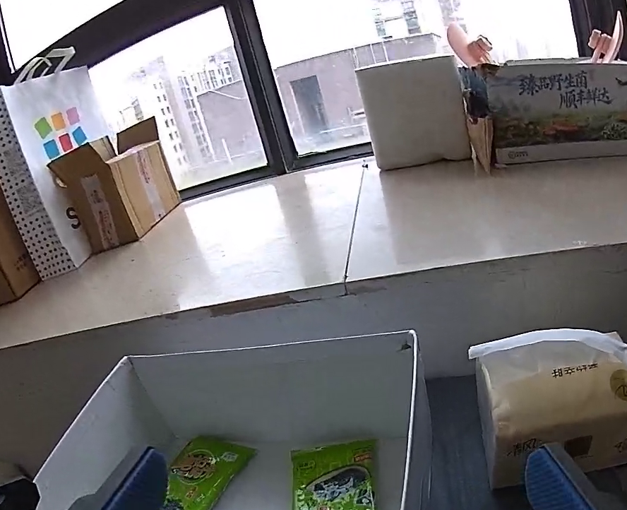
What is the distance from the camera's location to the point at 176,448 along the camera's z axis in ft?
1.374

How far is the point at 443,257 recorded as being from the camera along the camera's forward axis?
1.293 feet

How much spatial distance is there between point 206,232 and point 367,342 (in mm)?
426

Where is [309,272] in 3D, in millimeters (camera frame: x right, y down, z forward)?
(-4, 17, 439)

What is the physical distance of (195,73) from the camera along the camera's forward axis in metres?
0.899

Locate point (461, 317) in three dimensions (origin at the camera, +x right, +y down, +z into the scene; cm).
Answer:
(14.0, 5.7, 39.2)

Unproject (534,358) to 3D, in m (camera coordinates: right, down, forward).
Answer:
(0.161, 0.071, 0.281)

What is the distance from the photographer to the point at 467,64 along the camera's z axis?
705 millimetres

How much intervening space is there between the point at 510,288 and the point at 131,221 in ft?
2.175

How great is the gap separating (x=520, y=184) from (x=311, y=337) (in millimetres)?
343

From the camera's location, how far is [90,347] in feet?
1.583

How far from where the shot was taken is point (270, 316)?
424mm

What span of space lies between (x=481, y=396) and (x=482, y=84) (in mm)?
466

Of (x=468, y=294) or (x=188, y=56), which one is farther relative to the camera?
(x=188, y=56)

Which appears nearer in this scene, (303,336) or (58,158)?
(303,336)

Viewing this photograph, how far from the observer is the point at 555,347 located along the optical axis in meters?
0.270

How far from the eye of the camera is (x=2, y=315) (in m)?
0.675

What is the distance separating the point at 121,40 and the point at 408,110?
67.4cm

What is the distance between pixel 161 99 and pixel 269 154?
29.9 centimetres

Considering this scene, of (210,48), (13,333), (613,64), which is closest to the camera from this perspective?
(613,64)

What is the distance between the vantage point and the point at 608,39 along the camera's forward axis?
528mm

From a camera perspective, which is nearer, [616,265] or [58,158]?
[616,265]

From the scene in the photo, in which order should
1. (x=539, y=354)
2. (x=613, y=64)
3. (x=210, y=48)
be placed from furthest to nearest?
1. (x=210, y=48)
2. (x=613, y=64)
3. (x=539, y=354)
